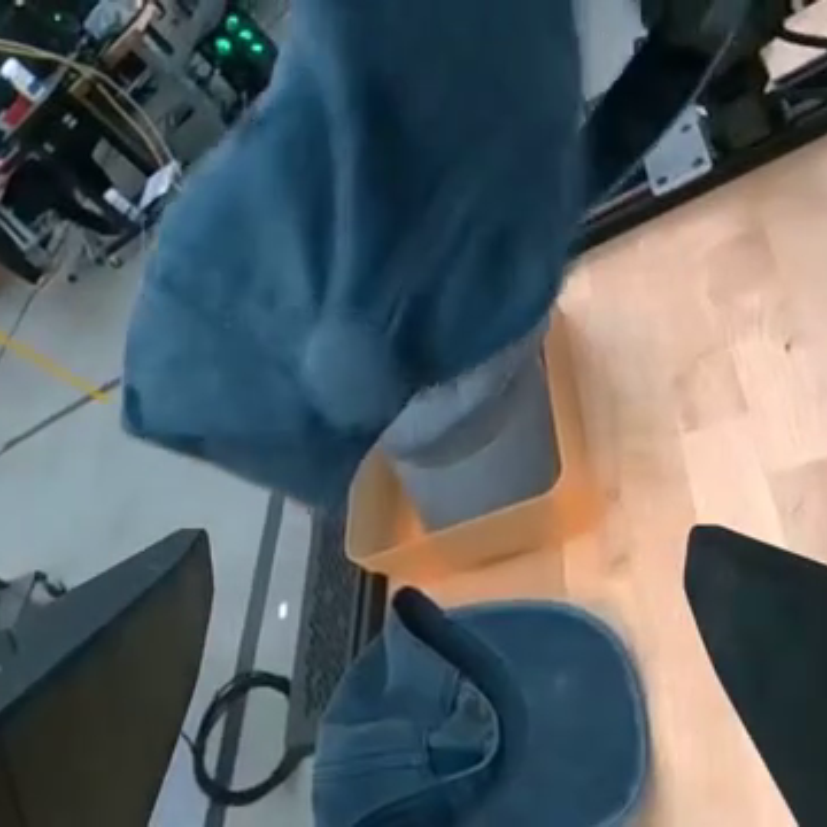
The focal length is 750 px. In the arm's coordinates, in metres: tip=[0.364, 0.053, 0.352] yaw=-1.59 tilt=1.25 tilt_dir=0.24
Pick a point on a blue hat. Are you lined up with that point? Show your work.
Blue hat: at (485, 715)
Where the gripper would land if lowered vertically: below the picture
Offset right in the picture ≈ -0.181 m
Offset up in the picture ≈ 0.152 m
Picture right, in the arm's axes = (cos(yaw), sin(yaw)) = (cos(-1.59), sin(-1.59)) = (-0.019, -1.000)
Picture up, in the arm's axes = (-sin(yaw), cos(yaw)) = (1.000, -0.019)
Move = offset right × picture right + offset up × picture up = -0.181 × (-0.019, -1.000) + 0.152 × (1.000, -0.019) = (0.155, 0.178) m
Target = tip + move = (0.364, 0.053) + (0.155, 0.178) = (0.519, 0.231) m
Distance to move = √(0.155² + 0.178²) = 0.236 m
Lined up (within 0.02 m)? 0.236 ≥ 0.02, so no
